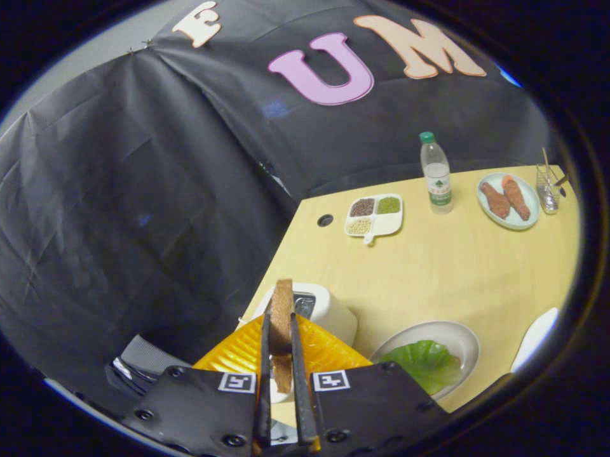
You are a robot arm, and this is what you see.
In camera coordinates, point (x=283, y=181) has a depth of 92.1 centimeters.
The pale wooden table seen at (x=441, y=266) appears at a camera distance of 36.5 centimeters.
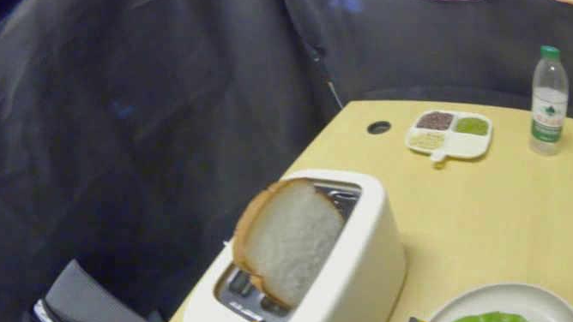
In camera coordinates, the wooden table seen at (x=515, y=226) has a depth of 28.1 centimeters.
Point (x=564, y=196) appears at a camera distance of 27.5 centimeters.
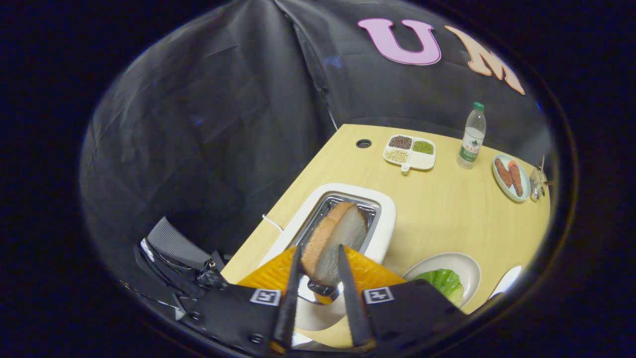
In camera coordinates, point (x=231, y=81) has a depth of 43.4 centimeters.
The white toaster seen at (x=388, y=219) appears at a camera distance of 16.7 centimeters.
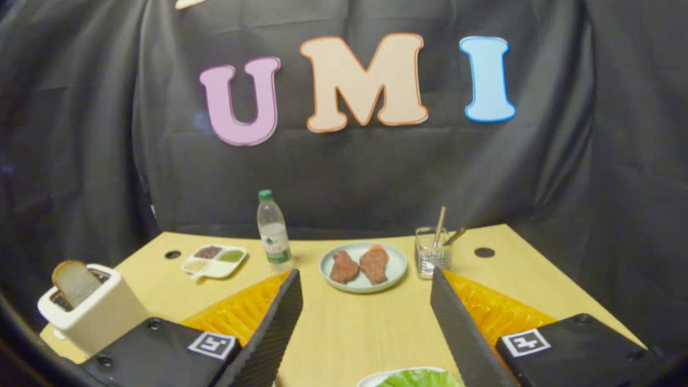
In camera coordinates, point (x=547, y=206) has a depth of 81.3 centimeters.
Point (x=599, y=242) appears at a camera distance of 70.3 centimeters.
